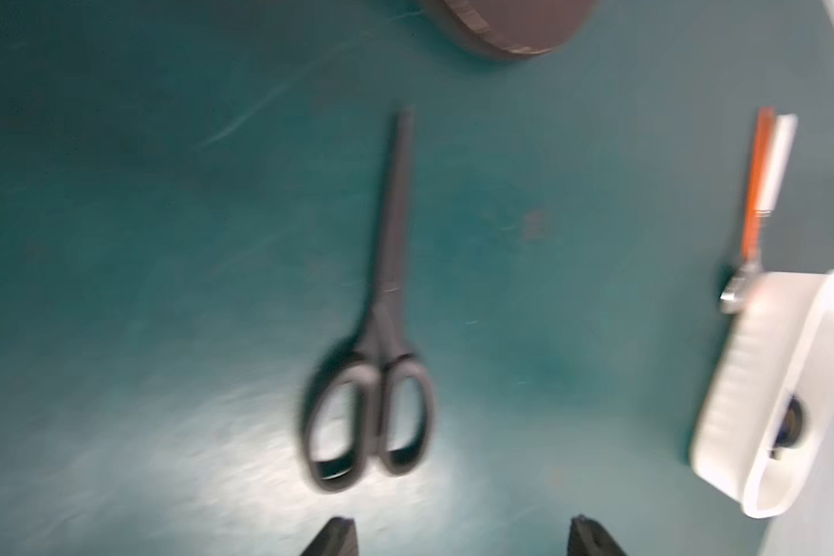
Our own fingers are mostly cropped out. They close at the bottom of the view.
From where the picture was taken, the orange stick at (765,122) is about 13.9 inches away.
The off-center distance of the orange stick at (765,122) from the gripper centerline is 10.8 inches to the right.
